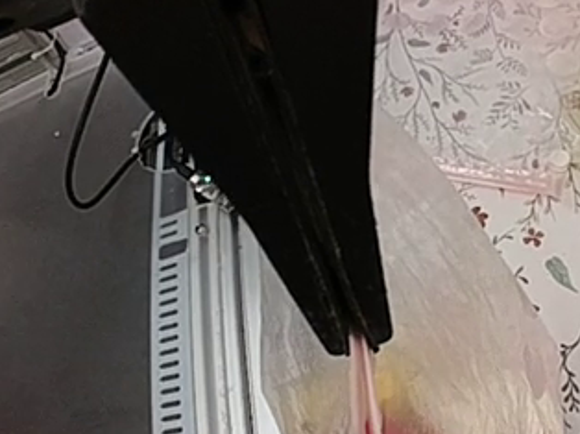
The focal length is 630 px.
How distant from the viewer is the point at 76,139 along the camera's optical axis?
0.680 meters

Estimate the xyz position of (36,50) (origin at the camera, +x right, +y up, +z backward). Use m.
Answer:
(-0.336, 0.208, -0.761)

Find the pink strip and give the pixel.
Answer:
(364,377)

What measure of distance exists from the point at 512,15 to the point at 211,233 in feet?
1.096

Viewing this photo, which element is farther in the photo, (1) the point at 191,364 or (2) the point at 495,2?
(2) the point at 495,2

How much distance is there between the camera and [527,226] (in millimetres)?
431

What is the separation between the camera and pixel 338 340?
0.113m

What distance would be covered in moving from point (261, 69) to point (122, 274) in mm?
493

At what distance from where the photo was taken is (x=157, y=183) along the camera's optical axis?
1.956 ft

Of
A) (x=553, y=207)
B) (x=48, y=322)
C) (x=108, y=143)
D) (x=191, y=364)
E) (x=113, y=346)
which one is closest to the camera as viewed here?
(x=553, y=207)

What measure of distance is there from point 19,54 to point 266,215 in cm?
87.3

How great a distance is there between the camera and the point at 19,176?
2.276 feet

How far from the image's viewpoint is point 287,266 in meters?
0.106

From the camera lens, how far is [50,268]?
1.963ft

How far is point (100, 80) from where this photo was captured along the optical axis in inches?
28.18

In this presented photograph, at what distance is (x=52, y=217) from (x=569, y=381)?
0.514m

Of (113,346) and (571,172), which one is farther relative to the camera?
(113,346)

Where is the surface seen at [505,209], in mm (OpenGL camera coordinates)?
(158, 4, -445)
